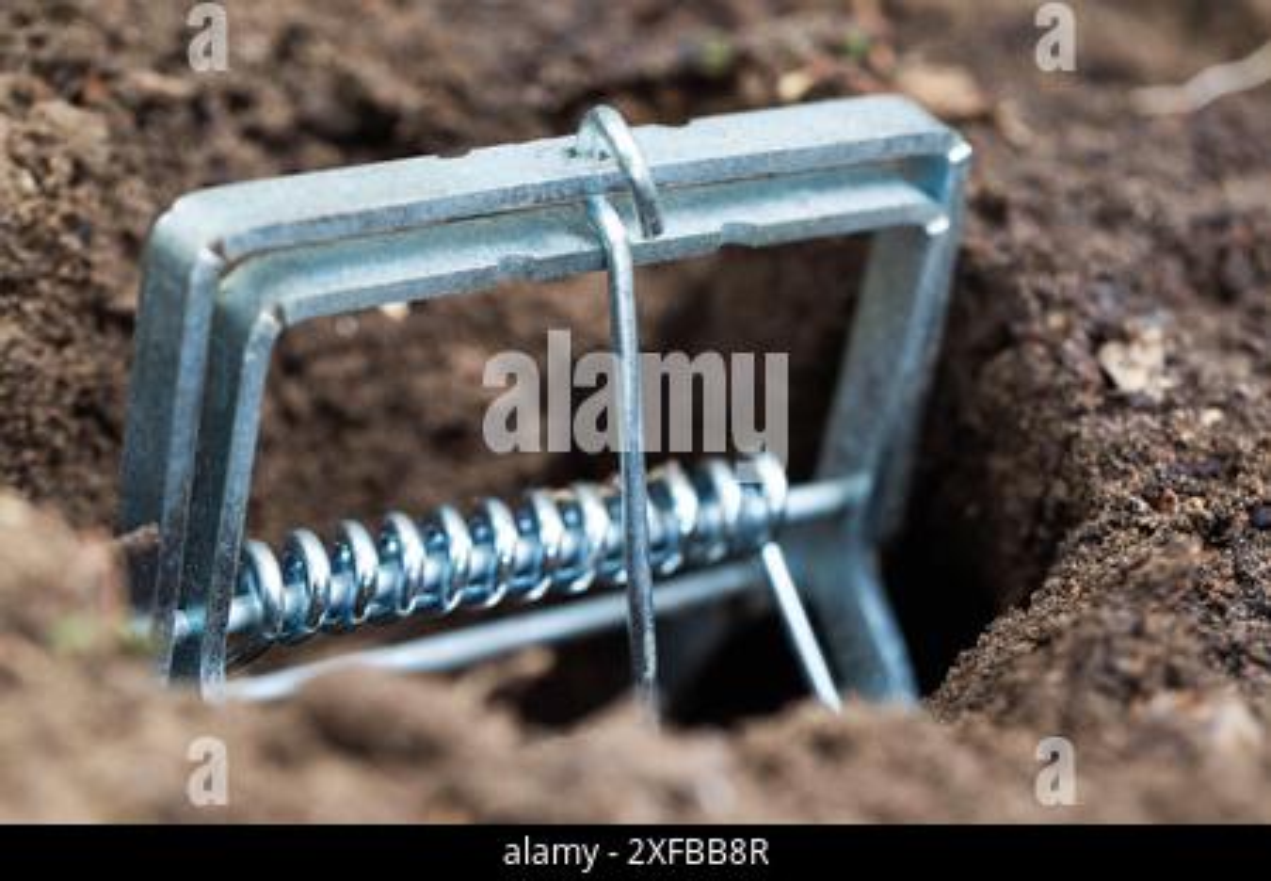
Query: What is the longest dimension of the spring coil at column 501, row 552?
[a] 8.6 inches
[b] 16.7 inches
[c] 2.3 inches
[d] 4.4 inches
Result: c
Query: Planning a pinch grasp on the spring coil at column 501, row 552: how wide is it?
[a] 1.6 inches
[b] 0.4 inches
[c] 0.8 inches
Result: b
